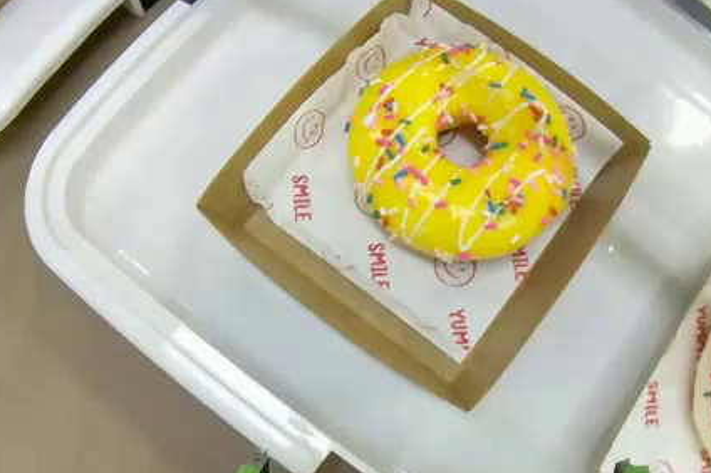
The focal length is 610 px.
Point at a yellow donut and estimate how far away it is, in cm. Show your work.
Position in the image: (450, 210)
Edge pixels: (382, 72), (535, 234)
Apparent size = sqrt((535 - 382)^2 + (234 - 72)^2) = 223 px
True size ≈ 8.9 cm
Distance = focal length * true size / apparent size = 610 * 8.9 / 223 = 24.3 cm
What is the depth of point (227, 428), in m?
0.240
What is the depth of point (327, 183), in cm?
24.7
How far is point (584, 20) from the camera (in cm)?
28.3
